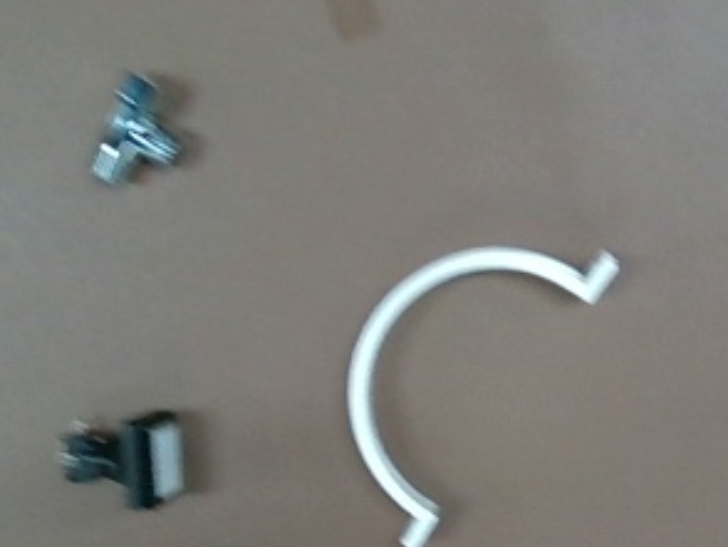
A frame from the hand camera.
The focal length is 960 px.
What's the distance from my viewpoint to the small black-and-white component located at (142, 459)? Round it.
approx. 0.54 m
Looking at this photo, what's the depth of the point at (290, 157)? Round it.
approx. 0.54 m
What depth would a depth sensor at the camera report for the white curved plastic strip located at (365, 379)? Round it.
approx. 0.54 m
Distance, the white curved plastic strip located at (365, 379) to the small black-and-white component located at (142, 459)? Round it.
approx. 0.13 m
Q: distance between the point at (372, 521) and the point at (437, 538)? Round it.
approx. 0.04 m
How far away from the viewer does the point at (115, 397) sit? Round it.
approx. 0.56 m
